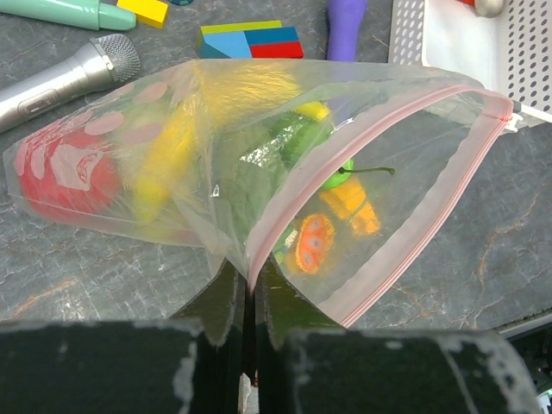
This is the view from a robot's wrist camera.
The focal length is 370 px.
pixel (440, 61) camera depth (cm): 54
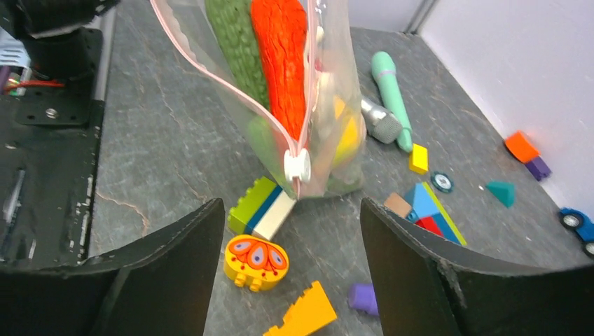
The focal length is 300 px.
pixel (387, 131) camera depth (cm): 46
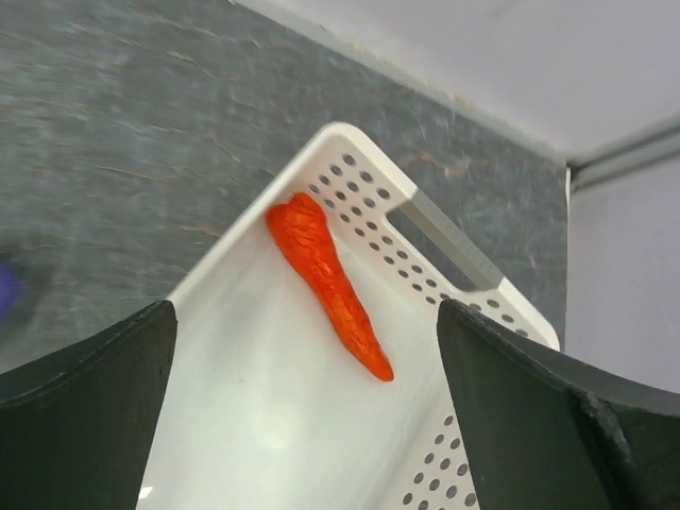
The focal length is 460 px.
pixel (551, 451) camera depth (cm): 8
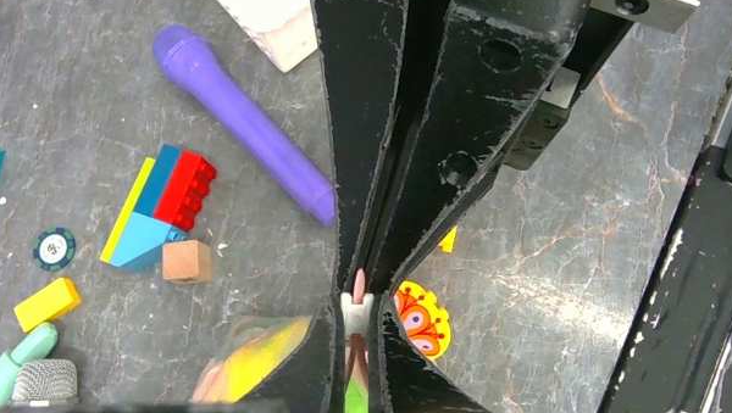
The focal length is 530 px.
pixel (40, 29) camera depth (cm): 55
